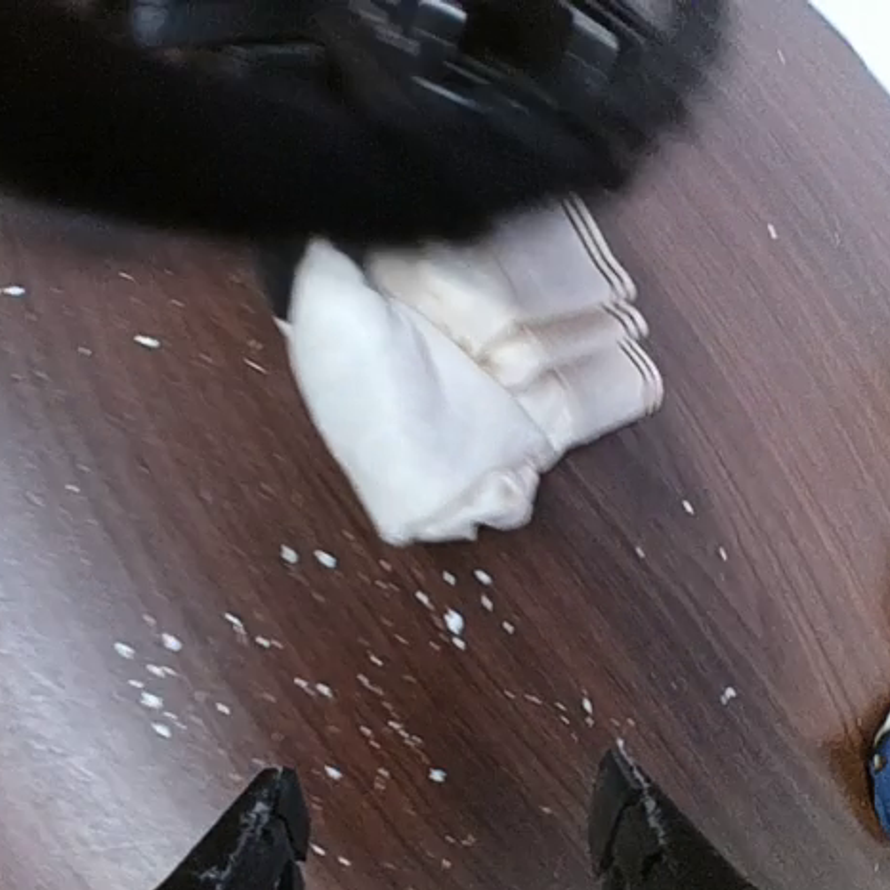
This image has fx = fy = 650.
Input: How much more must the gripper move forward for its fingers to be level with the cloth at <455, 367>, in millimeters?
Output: 97 mm
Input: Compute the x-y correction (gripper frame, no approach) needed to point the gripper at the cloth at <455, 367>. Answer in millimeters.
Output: right by 2 mm, up by 41 mm
